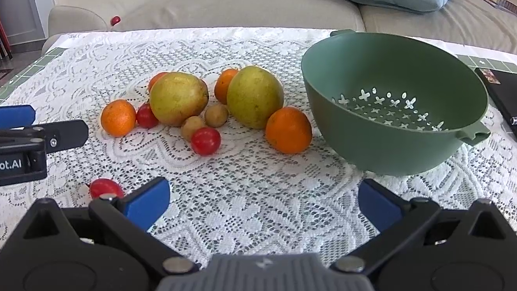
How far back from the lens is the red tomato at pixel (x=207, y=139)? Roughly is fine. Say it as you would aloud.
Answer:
Twelve inches
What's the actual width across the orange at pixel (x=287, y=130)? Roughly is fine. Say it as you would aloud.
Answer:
Two inches
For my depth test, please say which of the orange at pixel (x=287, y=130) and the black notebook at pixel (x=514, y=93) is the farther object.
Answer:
The black notebook
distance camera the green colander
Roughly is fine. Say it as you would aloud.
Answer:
Fourteen inches
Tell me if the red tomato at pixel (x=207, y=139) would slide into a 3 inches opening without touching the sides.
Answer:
Yes
